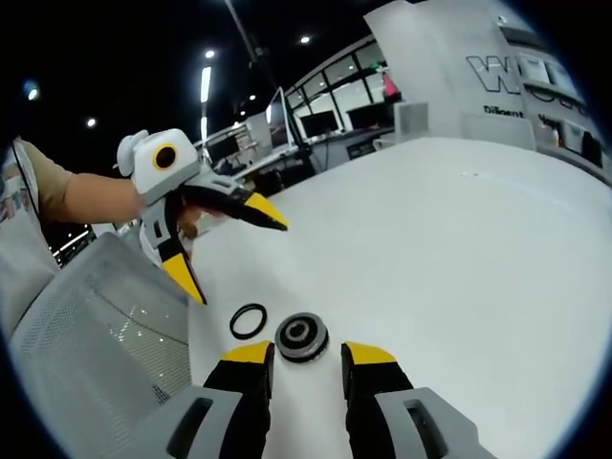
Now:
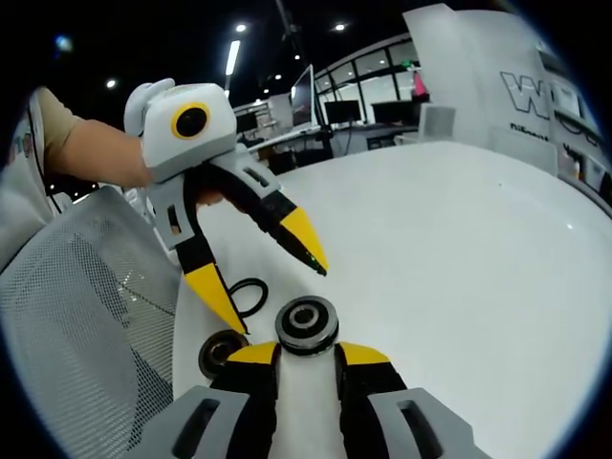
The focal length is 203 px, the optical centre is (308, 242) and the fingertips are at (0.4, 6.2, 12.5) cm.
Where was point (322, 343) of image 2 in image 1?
[314, 351]
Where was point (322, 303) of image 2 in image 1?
[312, 318]
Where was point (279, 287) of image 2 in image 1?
[276, 307]
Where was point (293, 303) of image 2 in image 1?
[288, 320]
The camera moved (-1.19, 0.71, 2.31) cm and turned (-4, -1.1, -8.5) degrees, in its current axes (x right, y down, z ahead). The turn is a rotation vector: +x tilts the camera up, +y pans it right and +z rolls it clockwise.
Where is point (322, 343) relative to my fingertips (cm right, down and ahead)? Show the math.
In image 1: (314, 351)
Lens distortion: too large to triangulate
Depth ~ 11.6 cm
Right of the camera ~ 0.9 cm
Down from the camera ~ 6.3 cm
Offset = (right, down, depth) - fingertips = (0.9, 6.3, 11.6) - (0.4, 6.2, 12.5) = (0.5, 0.1, -0.9) cm
Between the fingers? yes
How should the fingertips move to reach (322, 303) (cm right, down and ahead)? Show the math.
In image 1: (312, 318)
Lens distortion: too large to triangulate
Depth ~ 13.6 cm
Right of the camera = (x - centre x) * depth / focal length = (322 - 308) * 13.6 / 203 = 0.9 cm
Down from the camera = (y - centre y) * depth / focal length = (303 - 242) * 13.6 / 203 = 4.1 cm
Offset = (right, down, depth) - fingertips = (0.9, 4.1, 13.6) - (0.4, 6.2, 12.5) = (0.5, -2.1, 1.1) cm
Between the fingers? no
